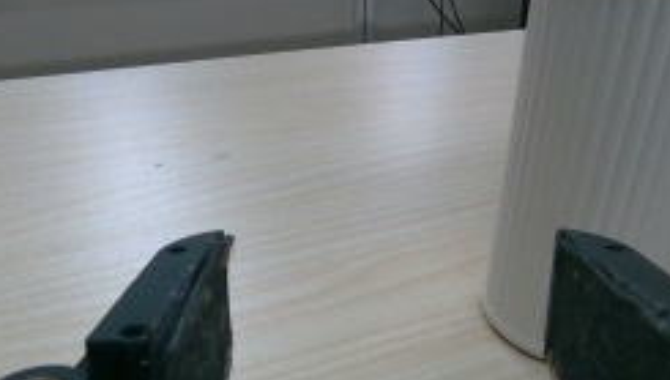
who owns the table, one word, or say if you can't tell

unknown

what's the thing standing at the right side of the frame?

a pale ribbed cylinder-like object

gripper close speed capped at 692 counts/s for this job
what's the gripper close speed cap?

692 counts/s

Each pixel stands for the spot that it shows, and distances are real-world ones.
Judging from the image, how far is the spot at pixel (460, 77) from the spot at pixel (34, 217)?

approx. 32.8 centimeters

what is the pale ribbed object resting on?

It's resting on the light wood-grain table.

how far apart the spot at pixel (529, 77) and the point at pixel (624, 148)

approx. 3.3 centimeters

What's the distance to the point at pixel (624, 148) from the camera position?

approx. 15.5 centimeters

